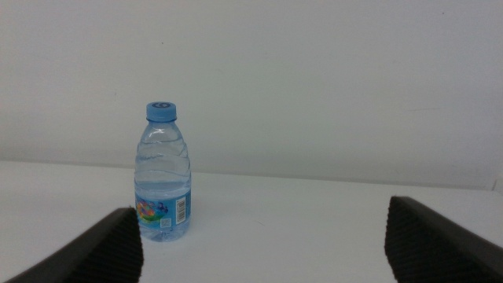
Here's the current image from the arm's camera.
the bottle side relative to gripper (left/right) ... left
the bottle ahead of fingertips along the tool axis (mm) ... 281
